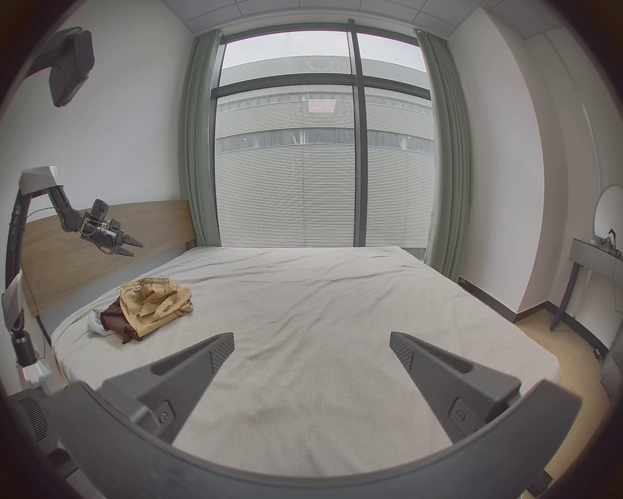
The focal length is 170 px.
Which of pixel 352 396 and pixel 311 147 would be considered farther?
pixel 311 147

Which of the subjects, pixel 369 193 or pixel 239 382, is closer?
pixel 239 382

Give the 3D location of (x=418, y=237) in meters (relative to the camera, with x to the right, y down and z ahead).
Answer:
(1.054, -0.119, 1.479)

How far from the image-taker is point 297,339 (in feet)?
1.501

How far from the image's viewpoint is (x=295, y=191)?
1510mm

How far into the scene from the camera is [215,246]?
152.2 cm

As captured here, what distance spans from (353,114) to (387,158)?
1.801ft

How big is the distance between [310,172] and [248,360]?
1491 millimetres

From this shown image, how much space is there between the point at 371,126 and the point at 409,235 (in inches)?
42.40

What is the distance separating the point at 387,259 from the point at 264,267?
83.8 cm

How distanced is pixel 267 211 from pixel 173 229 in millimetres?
868

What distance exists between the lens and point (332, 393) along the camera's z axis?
29.1cm

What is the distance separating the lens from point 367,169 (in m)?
1.354

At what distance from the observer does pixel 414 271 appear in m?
0.904

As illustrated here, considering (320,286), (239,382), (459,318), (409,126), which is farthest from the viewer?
(409,126)

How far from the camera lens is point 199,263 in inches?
41.26

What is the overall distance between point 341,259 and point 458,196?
1.276 m

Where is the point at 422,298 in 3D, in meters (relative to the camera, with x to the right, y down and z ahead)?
(0.478, 0.204, 0.623)

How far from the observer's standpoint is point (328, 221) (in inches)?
62.09

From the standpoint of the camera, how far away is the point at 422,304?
0.577m

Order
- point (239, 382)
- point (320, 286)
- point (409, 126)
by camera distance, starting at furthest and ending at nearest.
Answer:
point (409, 126) > point (320, 286) > point (239, 382)

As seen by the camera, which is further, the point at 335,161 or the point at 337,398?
the point at 335,161

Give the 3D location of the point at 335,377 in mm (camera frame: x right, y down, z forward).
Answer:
(57, 295, 329)
